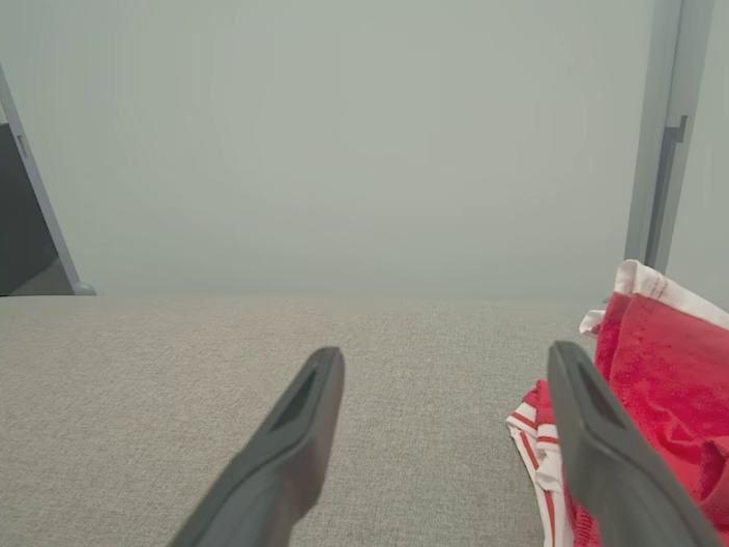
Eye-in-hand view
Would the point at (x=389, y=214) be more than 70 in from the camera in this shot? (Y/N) N
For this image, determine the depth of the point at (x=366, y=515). 26.1 cm
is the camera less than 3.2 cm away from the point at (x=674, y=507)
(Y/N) N
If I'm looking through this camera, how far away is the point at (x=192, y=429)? 34.5 cm
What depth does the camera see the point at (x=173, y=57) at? 81.1 cm
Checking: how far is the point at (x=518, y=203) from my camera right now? 75.3 cm
